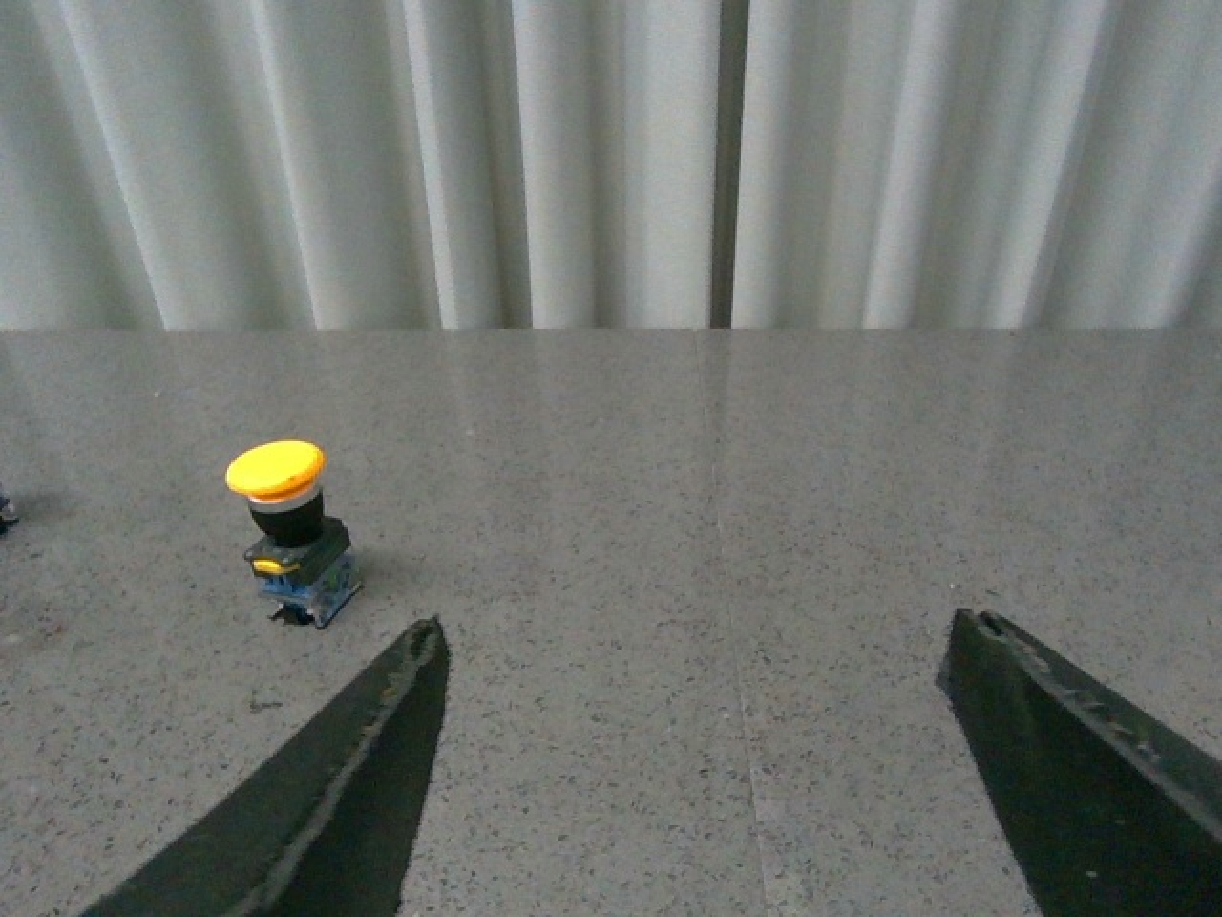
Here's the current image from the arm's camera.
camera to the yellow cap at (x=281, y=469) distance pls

31.0cm

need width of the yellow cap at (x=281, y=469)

3.7cm

